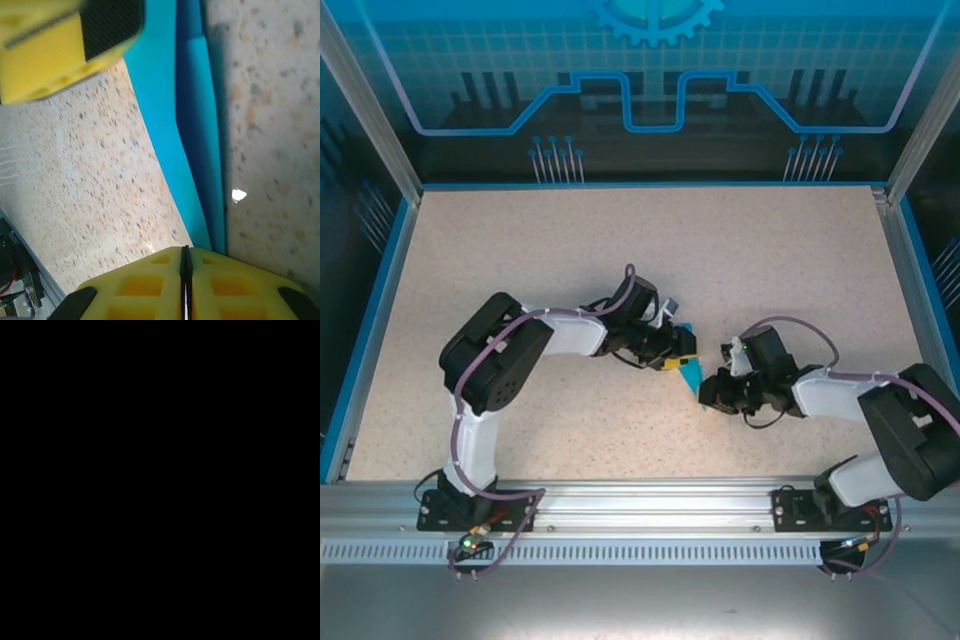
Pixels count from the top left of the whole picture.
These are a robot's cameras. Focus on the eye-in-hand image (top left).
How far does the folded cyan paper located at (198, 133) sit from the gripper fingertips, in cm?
4.6cm.
